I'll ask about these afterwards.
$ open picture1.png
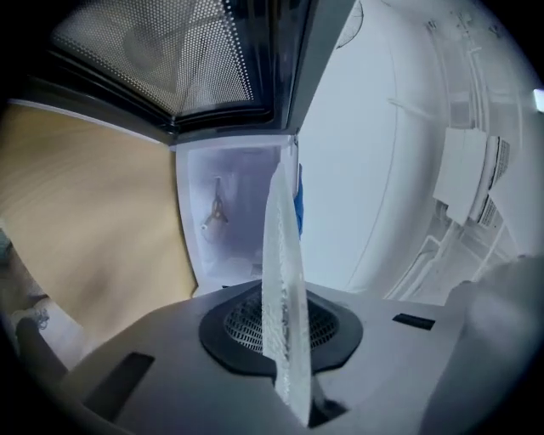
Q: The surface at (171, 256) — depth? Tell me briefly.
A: The depth is 222 mm.
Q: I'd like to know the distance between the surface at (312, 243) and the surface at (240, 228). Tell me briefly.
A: 1047 mm or so.
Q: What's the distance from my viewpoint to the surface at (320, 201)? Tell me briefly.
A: Looks like 1161 mm.
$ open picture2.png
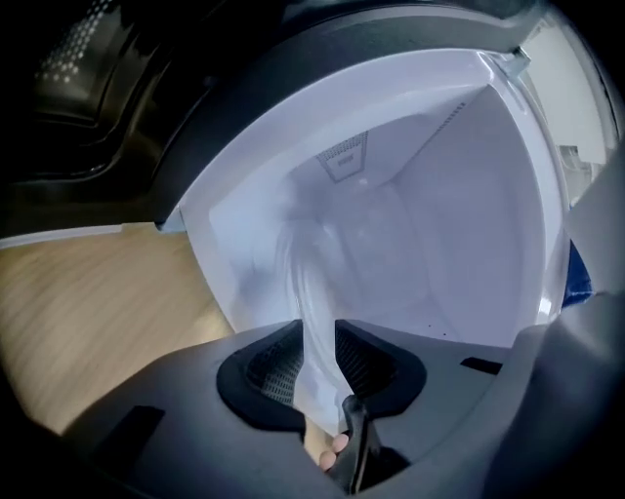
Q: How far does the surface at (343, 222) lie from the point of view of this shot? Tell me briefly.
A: That's 324 mm.
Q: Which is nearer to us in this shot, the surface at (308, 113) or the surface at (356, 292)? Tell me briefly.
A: Should be the surface at (308, 113).
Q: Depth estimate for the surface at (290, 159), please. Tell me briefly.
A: It's 66 mm away.
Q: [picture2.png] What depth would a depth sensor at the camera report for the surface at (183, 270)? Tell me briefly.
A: That's 84 mm.
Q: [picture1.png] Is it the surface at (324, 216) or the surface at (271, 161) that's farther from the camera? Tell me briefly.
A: That's the surface at (324, 216).
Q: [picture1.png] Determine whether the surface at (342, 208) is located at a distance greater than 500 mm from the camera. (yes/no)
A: Yes
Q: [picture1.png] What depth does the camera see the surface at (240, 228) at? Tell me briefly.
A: About 512 mm from the camera.
